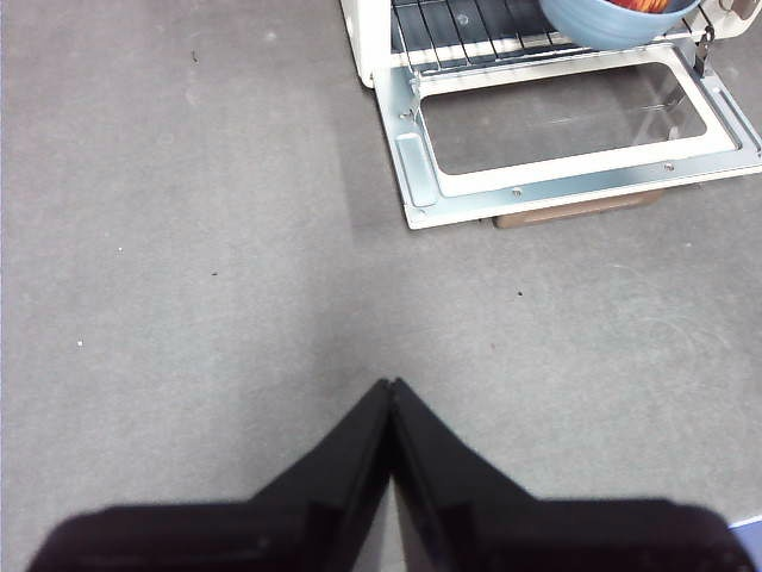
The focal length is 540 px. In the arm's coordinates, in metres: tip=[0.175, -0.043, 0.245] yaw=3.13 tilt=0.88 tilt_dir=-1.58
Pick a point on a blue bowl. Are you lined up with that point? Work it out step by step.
Blue bowl: pixel (599, 24)
Going straight down, the gripper lands at: (391, 518)
Offset right in the image ≈ 0.146 m
Offset up in the image ≈ 0.306 m
Image right, in the arm's axes = (cos(yaw), sin(yaw)) = (cos(3.13), sin(3.13)) = (-1.000, 0.012)
Image up, in the arm's axes = (-sin(yaw), cos(yaw)) = (-0.012, -1.000)
Move = offset right * image right + offset up * image up = 0.146 * (-1.000, 0.012) + 0.306 * (-0.012, -1.000) = (-0.150, -0.304) m
Target = tip + move = (0.175, -0.043) + (-0.150, -0.304) = (0.025, -0.347) m
Length of the move = sqrt((-0.150)^2 + (-0.304)^2) = 0.339 m
Lined up (within 0.02 m)? 0.339 >= 0.02, so no
